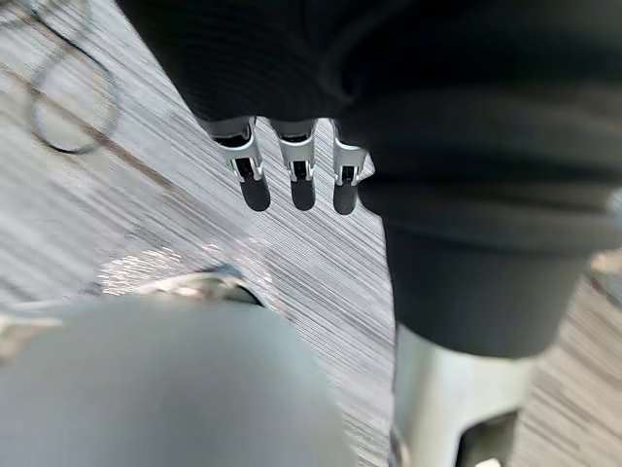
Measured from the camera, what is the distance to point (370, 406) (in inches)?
23.27

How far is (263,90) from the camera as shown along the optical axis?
0.07m

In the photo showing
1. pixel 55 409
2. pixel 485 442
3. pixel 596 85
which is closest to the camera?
pixel 596 85

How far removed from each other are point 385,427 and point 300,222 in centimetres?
45.5

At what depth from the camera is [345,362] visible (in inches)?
22.51

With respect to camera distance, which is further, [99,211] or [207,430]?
[99,211]

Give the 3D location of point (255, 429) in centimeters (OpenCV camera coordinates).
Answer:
(-3.6, 10.5, 16.6)

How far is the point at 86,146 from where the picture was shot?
0.43 meters

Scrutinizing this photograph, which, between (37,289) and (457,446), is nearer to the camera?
(457,446)

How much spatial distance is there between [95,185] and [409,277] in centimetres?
51.6

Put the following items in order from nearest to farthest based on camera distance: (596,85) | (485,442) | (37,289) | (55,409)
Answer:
(596,85)
(485,442)
(55,409)
(37,289)

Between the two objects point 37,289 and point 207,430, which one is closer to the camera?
point 207,430

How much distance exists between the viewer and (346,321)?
566 mm

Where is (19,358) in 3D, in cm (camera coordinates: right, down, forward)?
(-17.2, 6.7, 16.7)

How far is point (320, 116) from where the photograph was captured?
0.272 feet

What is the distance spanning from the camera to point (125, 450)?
141 millimetres

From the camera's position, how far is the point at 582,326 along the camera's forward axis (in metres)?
0.76

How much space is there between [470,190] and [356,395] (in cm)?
61.4

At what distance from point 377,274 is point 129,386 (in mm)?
469

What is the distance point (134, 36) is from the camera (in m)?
0.43

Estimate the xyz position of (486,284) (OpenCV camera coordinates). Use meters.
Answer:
(0.034, 0.009, 0.060)

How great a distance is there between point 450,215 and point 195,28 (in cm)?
6.3

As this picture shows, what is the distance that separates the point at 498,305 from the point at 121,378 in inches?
7.64
